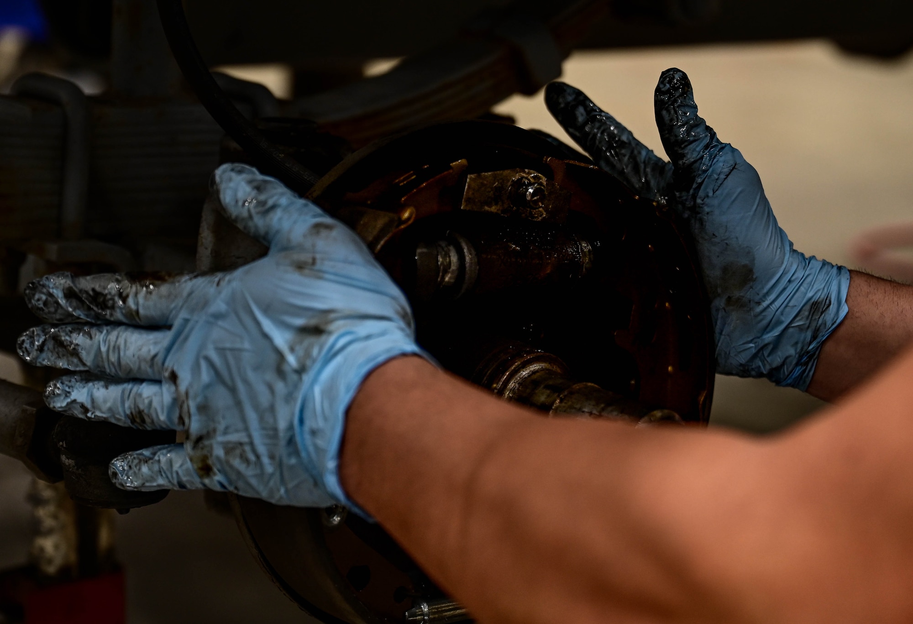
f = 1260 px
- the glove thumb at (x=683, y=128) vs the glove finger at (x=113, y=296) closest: glove finger
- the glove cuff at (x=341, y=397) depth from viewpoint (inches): 22.9
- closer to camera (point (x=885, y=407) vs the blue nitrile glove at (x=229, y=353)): point (x=885, y=407)
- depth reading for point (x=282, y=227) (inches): 25.1
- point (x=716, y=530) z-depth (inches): 19.1
